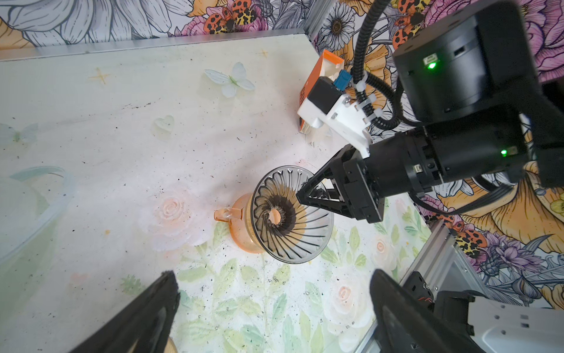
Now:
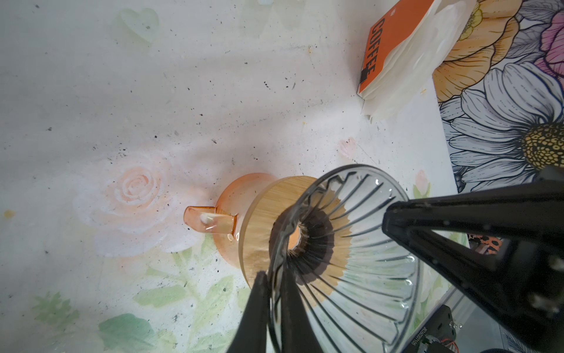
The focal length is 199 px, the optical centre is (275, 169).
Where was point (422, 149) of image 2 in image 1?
hidden
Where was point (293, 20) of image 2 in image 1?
[249, 101]
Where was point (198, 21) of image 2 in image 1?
[194, 115]
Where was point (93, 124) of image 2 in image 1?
[145, 178]
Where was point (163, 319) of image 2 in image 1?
[194, 289]
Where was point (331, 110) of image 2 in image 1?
[284, 145]
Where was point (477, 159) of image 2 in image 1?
hidden
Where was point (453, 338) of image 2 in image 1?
[429, 297]
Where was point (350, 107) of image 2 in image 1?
[296, 140]
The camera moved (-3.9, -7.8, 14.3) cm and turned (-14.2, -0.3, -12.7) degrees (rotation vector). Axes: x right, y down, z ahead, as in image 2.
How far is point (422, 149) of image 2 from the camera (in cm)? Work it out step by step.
Match in image 1: hidden, so can't triangulate
Estimated depth ~ 40.0 cm
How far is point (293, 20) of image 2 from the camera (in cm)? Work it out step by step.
Match in image 1: (249, 101)
Lens distortion: small, but non-square pixels can throw off triangulation
Estimated depth ~ 28.3 cm
